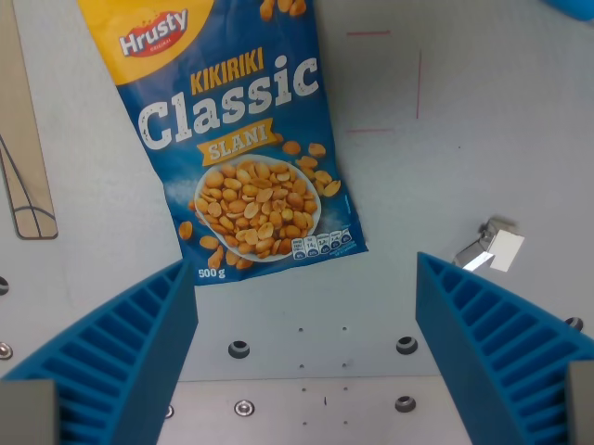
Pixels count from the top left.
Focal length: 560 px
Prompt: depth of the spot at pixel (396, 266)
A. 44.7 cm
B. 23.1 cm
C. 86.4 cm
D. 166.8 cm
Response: A

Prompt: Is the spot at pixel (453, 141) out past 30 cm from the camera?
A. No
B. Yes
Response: B

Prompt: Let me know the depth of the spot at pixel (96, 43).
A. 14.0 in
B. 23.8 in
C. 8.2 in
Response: A

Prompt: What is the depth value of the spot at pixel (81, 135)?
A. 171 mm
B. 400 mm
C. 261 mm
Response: B

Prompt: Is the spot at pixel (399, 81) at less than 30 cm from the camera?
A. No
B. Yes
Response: A

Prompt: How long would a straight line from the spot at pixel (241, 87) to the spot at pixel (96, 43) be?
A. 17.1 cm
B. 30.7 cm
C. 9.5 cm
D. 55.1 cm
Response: C

